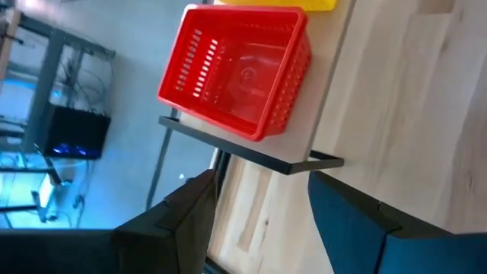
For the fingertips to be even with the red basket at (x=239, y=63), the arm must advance 21.7 centimeters.
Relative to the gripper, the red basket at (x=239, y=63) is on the left.
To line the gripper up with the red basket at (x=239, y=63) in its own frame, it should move 1.8 centimeters left and 4.0 centimeters up.
